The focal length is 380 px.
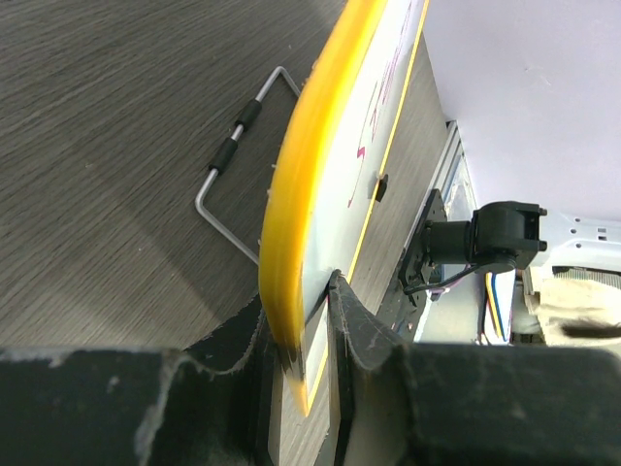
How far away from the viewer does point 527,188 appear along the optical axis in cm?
80.2

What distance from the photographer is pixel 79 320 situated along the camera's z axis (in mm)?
182

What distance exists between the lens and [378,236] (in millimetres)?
454

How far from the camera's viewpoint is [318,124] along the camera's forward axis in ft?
0.244

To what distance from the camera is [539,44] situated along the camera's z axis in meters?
0.593

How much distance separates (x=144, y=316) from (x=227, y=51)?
186mm

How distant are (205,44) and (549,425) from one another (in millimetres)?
277

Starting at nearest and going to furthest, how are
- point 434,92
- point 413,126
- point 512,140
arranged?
1. point 413,126
2. point 434,92
3. point 512,140

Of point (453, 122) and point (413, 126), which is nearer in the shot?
point (413, 126)

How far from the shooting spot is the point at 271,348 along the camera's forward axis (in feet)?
0.276

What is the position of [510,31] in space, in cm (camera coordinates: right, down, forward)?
(31.6, -32.2, 59.6)

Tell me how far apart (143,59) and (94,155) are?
6.5 cm

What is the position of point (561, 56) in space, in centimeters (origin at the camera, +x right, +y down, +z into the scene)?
(39.3, -28.0, 59.2)

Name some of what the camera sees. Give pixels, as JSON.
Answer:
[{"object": "wire stand", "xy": [228, 156]}]

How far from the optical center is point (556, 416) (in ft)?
0.100

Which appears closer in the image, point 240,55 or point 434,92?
point 240,55

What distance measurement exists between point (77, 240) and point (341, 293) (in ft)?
0.458

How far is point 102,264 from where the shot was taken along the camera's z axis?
0.629 ft
